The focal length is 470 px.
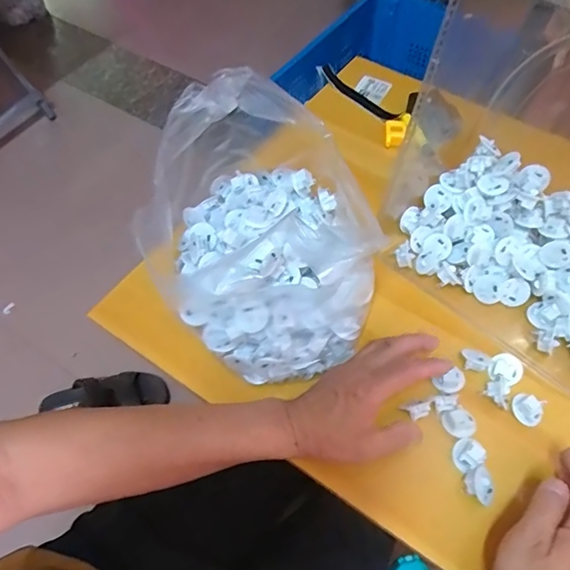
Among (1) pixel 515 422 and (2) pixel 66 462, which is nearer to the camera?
(2) pixel 66 462

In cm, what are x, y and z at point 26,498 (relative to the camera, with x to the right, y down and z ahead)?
(-18.9, 15.7, 34.1)

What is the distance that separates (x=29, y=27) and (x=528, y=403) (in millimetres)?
1997

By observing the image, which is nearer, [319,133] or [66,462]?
[66,462]

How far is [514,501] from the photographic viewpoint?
16.54 inches

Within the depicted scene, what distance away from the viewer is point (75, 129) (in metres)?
1.471

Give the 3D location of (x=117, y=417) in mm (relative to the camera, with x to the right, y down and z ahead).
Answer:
(-136, 109, 381)

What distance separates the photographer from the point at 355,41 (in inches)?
52.94

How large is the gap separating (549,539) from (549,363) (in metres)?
0.202

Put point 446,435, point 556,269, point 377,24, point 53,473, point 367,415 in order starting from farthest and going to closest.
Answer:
1. point 377,24
2. point 556,269
3. point 446,435
4. point 367,415
5. point 53,473

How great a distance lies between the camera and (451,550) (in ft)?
1.337

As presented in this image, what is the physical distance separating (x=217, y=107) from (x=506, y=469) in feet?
1.420

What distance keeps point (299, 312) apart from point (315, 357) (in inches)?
1.89

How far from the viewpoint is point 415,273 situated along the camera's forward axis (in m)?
0.551

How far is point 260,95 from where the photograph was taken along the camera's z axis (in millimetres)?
438

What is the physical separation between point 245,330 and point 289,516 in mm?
214

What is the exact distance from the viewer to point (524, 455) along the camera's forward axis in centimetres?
44.2

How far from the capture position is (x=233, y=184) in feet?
1.763

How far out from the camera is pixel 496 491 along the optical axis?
42.5cm

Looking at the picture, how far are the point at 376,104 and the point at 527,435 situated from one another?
20.77 inches

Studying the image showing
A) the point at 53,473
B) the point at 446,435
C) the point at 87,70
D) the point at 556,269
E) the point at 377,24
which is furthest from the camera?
the point at 87,70

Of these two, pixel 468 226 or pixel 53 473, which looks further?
pixel 468 226

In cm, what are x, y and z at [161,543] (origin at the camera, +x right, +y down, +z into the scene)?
(-12.8, 26.9, 47.6)
